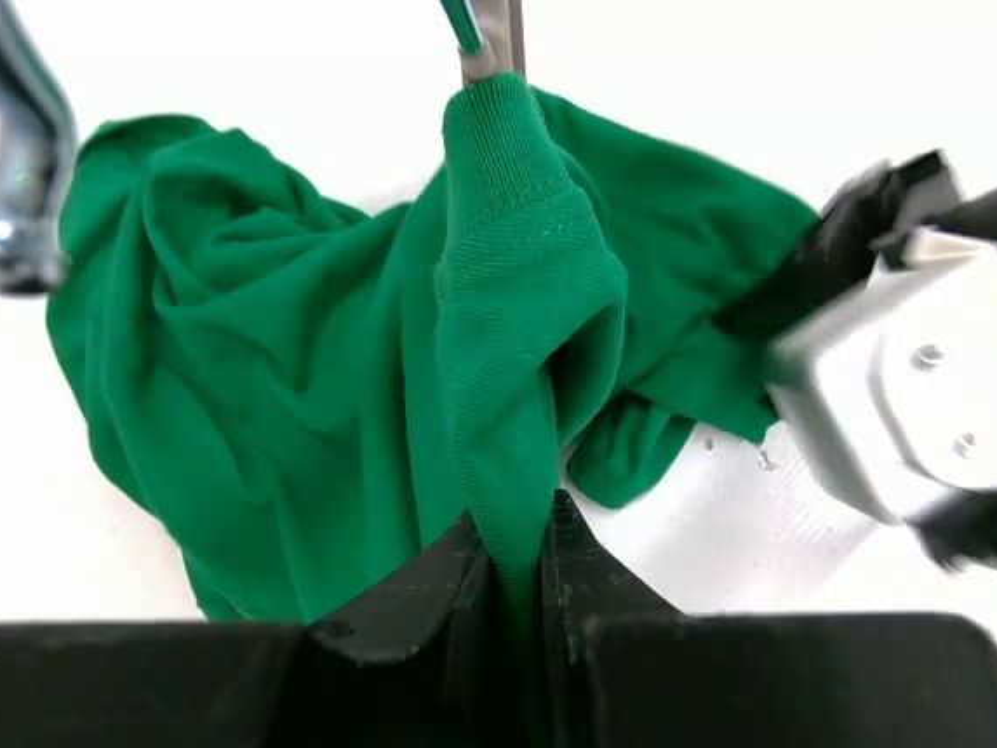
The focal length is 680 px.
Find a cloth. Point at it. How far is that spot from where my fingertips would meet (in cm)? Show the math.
Where the fingertips would meet: pixel (522, 501), depth ≈ 14.9 cm
Cloth: pixel (310, 378), depth ≈ 27.1 cm
Ahead = object depth − fingertip depth = 27.1 − 14.9 = 12.2 cm
Right of the fingertips ≈ -8.9 cm
Down from the fingertips ≈ -3.6 cm
Total distance = √(ahead² + right² + down²) = √(12.2² + (-8.9)² + (-3.6)²) = 15.5 cm
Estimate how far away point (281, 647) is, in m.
0.03
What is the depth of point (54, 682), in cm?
3.2
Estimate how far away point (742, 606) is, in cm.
33.3
